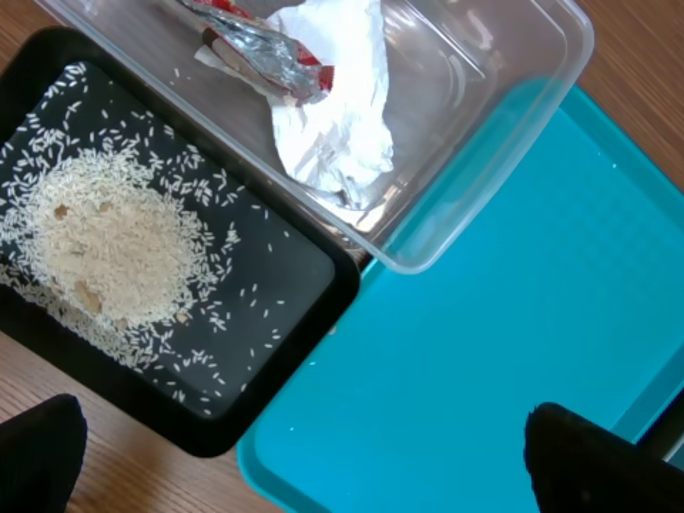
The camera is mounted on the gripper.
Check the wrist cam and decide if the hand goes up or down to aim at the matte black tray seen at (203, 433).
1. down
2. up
1

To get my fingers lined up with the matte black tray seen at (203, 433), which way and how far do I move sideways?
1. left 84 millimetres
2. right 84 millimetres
1

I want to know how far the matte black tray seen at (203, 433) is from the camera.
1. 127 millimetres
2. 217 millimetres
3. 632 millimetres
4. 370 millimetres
4

